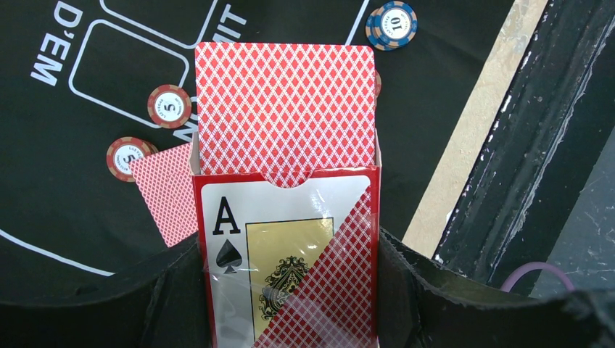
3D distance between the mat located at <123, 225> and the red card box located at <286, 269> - 252 mm.
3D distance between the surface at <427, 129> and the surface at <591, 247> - 213 mm.
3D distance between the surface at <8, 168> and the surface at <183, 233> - 170 mm.
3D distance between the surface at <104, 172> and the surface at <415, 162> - 297 mm.
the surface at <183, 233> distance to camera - 293 mm.
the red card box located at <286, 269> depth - 110 mm.
